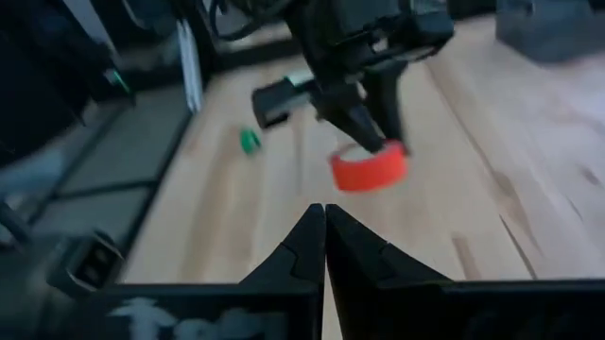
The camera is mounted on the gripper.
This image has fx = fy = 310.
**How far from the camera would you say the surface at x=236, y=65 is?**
I'd estimate 612 millimetres.

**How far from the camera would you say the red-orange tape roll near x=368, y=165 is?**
I'd estimate 229 millimetres.

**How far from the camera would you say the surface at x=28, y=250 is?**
I'd estimate 372 millimetres.

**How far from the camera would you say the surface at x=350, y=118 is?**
I'd estimate 247 millimetres.

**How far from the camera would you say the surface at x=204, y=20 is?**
I'd estimate 561 millimetres.

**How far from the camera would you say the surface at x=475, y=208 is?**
I'd estimate 269 millimetres.

